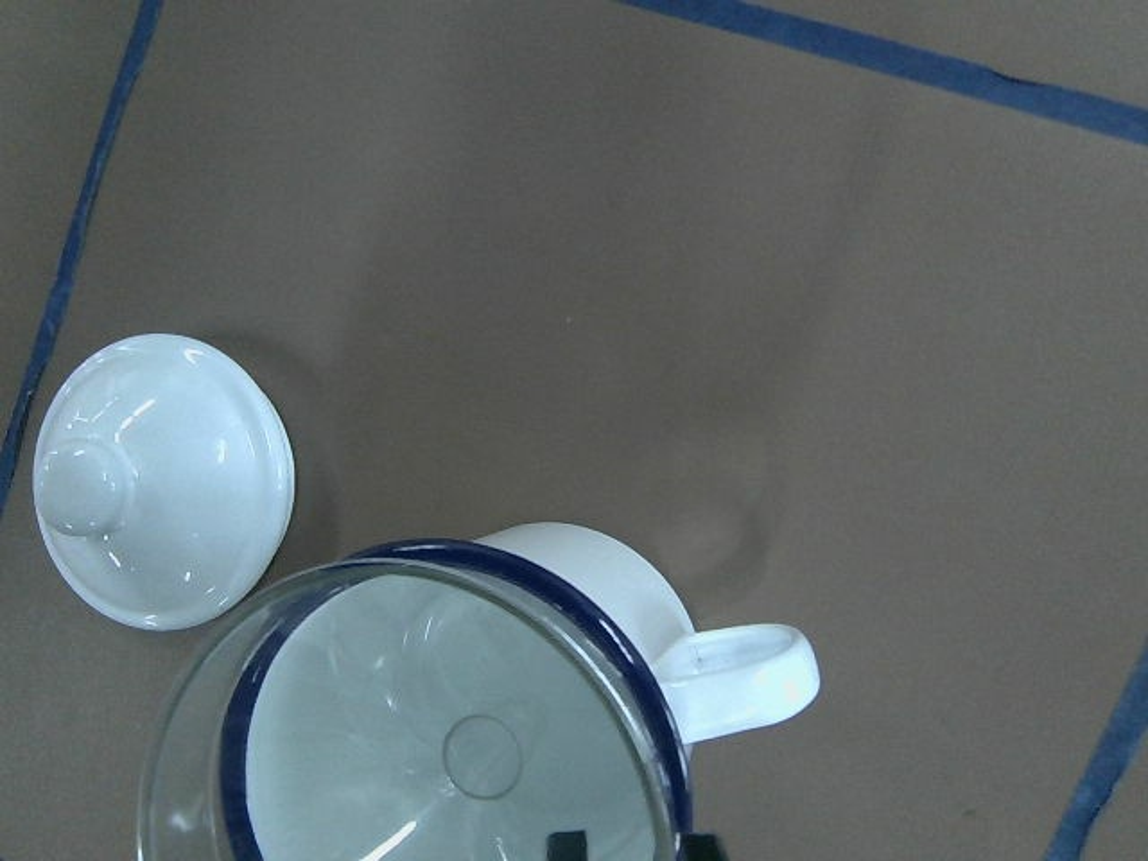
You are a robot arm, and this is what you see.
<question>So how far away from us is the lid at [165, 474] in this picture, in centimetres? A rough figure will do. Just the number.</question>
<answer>29</answer>
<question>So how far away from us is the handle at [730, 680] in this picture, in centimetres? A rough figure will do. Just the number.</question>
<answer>20</answer>
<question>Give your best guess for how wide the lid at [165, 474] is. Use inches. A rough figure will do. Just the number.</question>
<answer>3</answer>
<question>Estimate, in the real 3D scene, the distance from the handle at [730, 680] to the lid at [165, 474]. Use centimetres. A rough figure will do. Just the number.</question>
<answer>21</answer>
